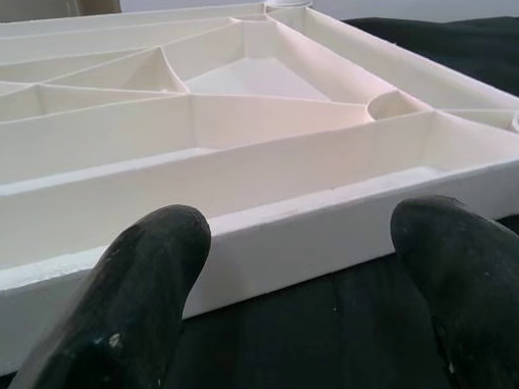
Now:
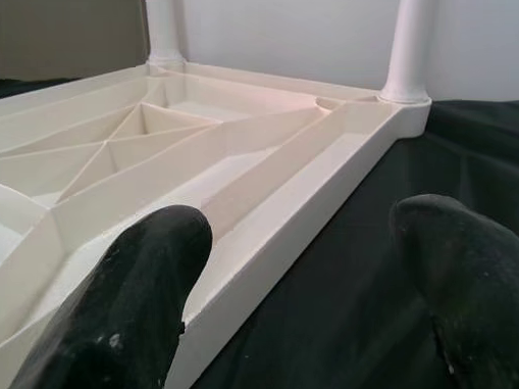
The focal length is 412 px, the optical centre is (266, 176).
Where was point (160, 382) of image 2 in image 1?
on the gripper
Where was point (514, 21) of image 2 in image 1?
out of view
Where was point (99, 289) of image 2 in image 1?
on the gripper
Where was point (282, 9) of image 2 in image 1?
out of view
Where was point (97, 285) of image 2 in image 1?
on the gripper
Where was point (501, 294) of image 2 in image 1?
on the gripper
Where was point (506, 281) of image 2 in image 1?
on the gripper
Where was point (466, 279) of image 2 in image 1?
on the gripper
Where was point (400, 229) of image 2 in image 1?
on the gripper
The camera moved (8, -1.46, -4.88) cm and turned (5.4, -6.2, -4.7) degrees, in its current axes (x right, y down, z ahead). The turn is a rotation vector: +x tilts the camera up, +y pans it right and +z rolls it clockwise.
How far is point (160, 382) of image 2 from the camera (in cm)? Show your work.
Match in image 1: it moves with the camera, so can't triangulate
Estimated depth ≈ 7.0 cm
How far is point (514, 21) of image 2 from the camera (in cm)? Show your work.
Match in image 1: out of view, so can't triangulate
Estimated depth ≈ 38.5 cm
